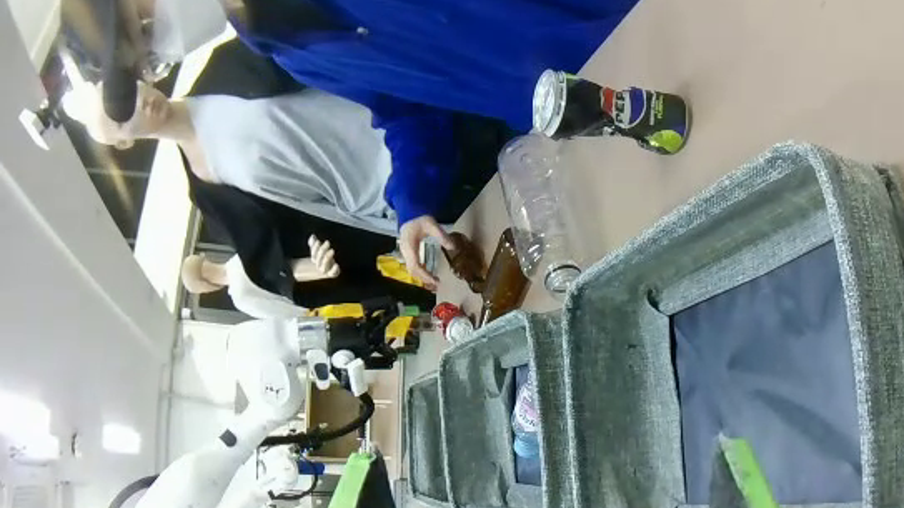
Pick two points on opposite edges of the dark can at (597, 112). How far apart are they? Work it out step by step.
True size ≈ 13.9 cm
Opposite edges: (533, 100), (688, 131)
Size in the image = √((688 − 533)² + (131 − 100)²) = 158 px
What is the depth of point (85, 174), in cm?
278.4
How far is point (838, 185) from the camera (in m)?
0.259
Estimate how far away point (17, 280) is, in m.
2.126
